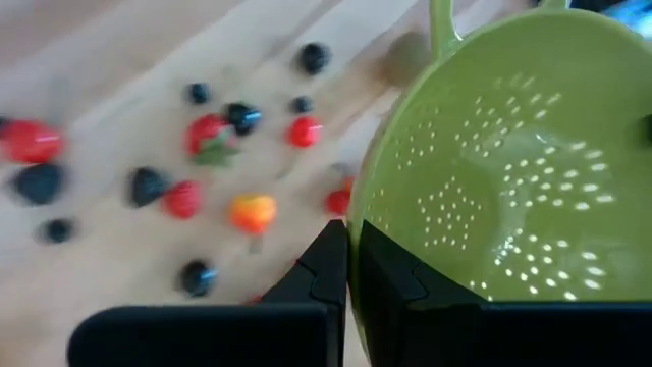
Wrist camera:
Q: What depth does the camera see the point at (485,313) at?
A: 3.5 cm
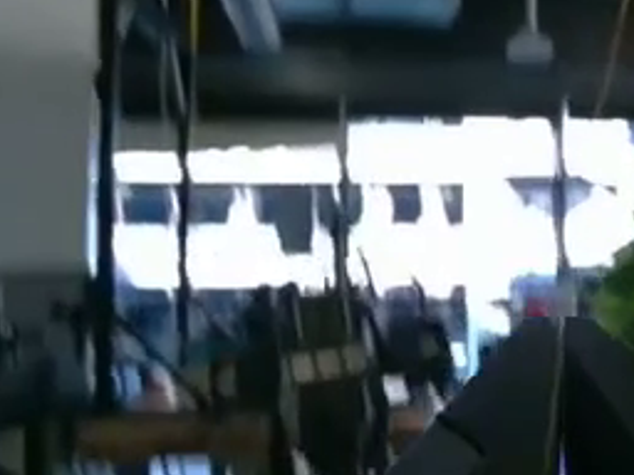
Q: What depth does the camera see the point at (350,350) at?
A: 65.1 cm
